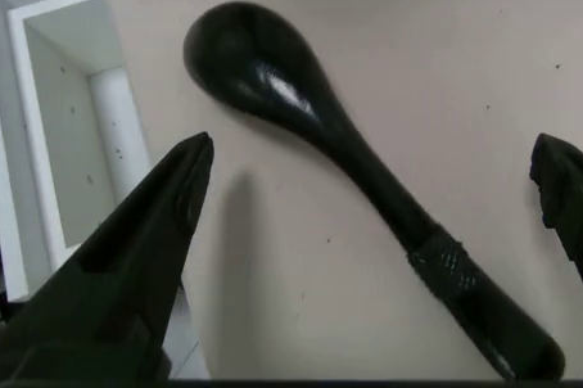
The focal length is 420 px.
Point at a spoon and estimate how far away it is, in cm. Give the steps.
Position in the image: (252, 66)
Edges: (202, 14), (564, 361)
Apparent span = √((564 − 202)² + (361 − 14)²) = 501 px
Real span ≈ 15.8 cm
Depth = focal length × real span ÷ apparent span = 420 × 15.8 ÷ 501 = 13.2 cm
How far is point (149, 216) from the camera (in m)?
0.091
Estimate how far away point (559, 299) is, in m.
0.133
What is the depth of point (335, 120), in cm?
12.4
